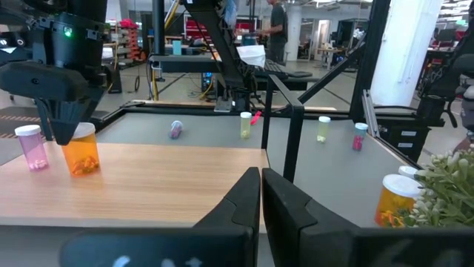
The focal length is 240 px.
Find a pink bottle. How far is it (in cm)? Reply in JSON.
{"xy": [33, 147], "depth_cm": 34.6}
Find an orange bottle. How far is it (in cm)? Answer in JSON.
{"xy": [81, 151], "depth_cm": 34.2}
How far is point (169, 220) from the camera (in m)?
0.28
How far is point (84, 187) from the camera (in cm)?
32.9
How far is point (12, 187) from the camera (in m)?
0.32
